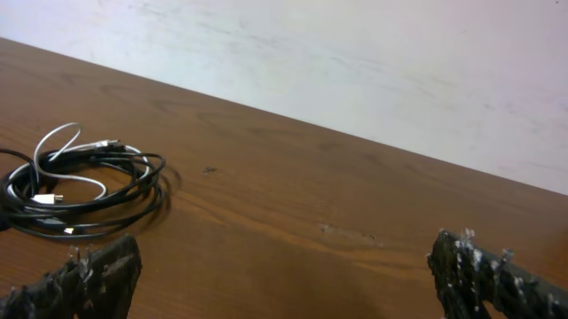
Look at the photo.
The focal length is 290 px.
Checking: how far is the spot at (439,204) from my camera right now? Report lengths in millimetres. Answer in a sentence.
The spot at (439,204) lies at roughly 450mm from the camera.
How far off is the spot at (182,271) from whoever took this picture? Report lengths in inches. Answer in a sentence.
The spot at (182,271) sits 10.4in from the camera.
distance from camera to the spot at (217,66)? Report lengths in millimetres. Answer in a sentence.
From where the picture was taken, the spot at (217,66) is about 599mm away.
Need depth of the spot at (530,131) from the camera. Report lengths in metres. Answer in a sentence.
The depth of the spot at (530,131) is 0.538m.
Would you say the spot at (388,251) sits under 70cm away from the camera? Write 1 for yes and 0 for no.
1
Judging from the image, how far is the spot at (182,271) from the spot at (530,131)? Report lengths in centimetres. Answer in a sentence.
As the crow flies, the spot at (182,271) to the spot at (530,131) is 64.3cm.
